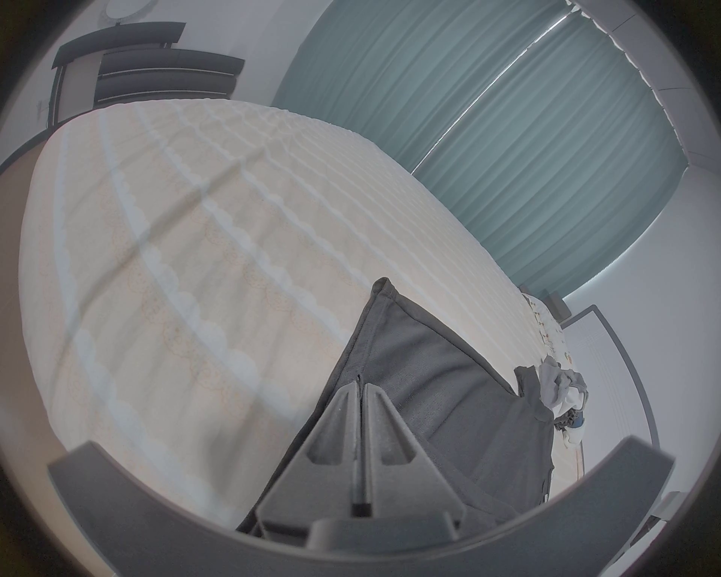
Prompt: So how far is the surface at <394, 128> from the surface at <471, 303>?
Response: 154.8 cm

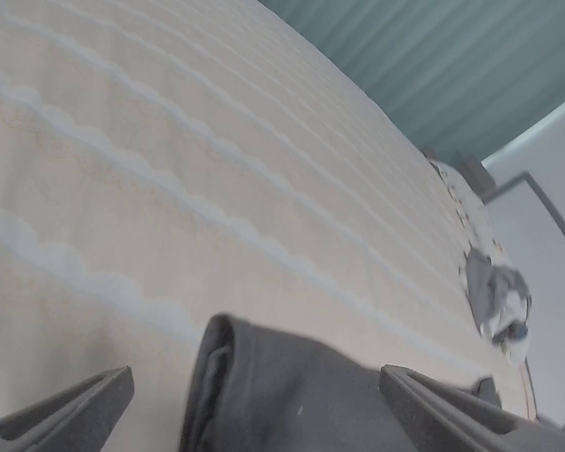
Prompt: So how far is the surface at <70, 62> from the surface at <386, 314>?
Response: 36.1 cm

